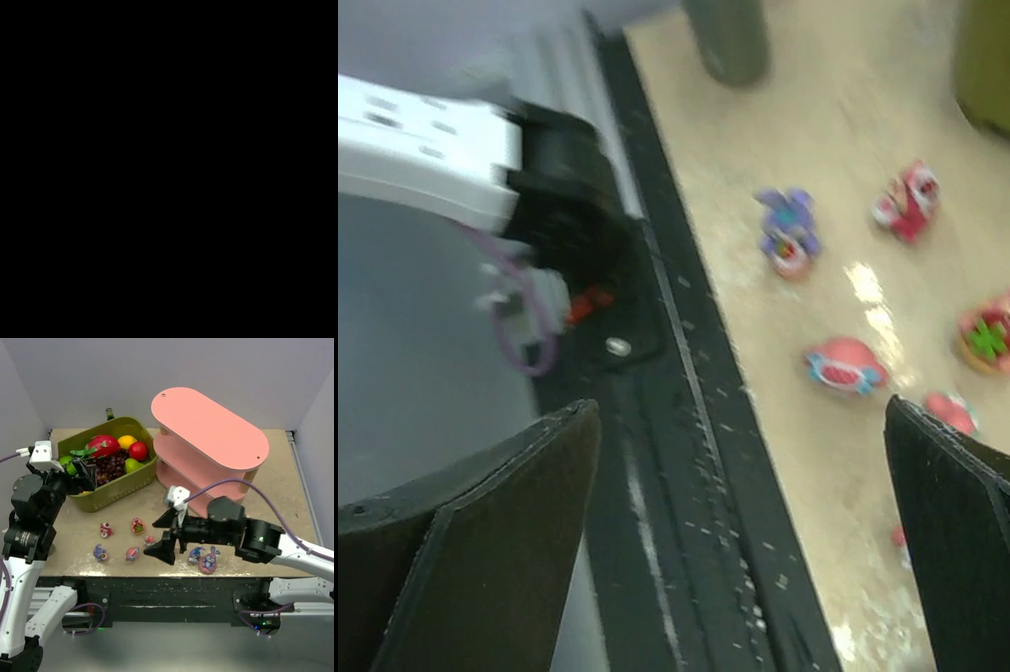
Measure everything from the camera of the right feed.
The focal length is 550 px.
Euclidean distance, fingertips → the red-white toy @ (905, 200)? 30.0 cm
What lateral offset separates the pink bear toy @ (1003, 332) from the gripper's fingertips? right by 16.5 cm
Estimate how far the purple-blue toy @ (786, 231) sits to the left or right of the gripper tips. right by 3.1 cm
Distance from the jaw tips to the purple-blue toy @ (786, 231) along the approach axis? 24.3 cm
How far is the pink bear toy @ (1003, 332) from me, looking through this camera? 34.8 cm
